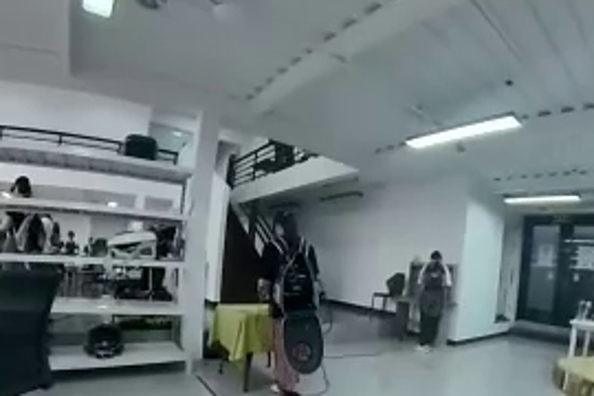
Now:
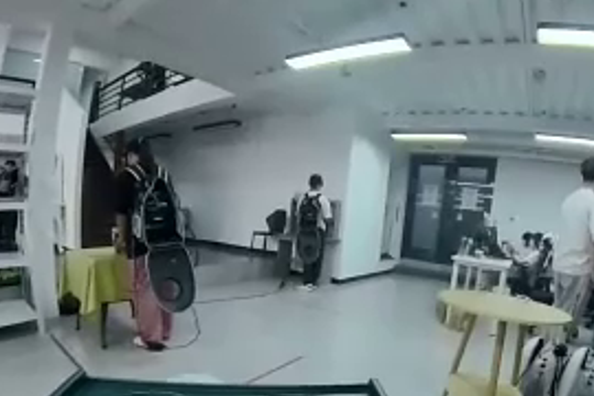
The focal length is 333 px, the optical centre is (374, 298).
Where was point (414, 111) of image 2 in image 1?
[526, 175]
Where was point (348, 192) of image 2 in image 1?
[464, 256]
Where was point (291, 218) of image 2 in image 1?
[409, 281]
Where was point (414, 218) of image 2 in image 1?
[529, 279]
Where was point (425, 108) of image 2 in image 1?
[536, 172]
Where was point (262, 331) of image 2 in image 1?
[385, 387]
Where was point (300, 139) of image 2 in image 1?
[417, 207]
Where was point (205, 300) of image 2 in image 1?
[332, 355]
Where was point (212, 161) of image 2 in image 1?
[336, 228]
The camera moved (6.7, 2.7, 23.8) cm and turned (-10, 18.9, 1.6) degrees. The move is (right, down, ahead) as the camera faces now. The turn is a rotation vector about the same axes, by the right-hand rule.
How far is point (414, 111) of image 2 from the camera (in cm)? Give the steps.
In image 1: (526, 175)
Lens distortion: too large to triangulate
Depth ~ 520.4 cm
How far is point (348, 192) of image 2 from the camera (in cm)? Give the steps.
In image 1: (464, 256)
Lens distortion: small
Corrected for the turn = (464, 256) rotated by (10, -18.9, -1.6) degrees = (351, 196)
Parallax in y = 196 - 192 = 4 px, too small to triangulate
Depth ~ 512.8 cm
